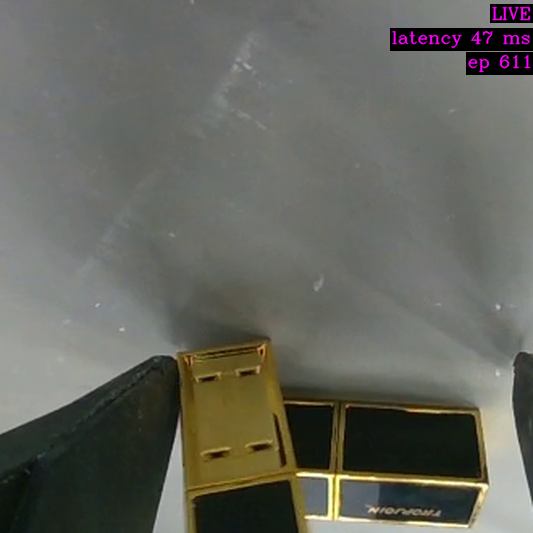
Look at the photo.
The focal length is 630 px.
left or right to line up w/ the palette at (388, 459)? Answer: Right.
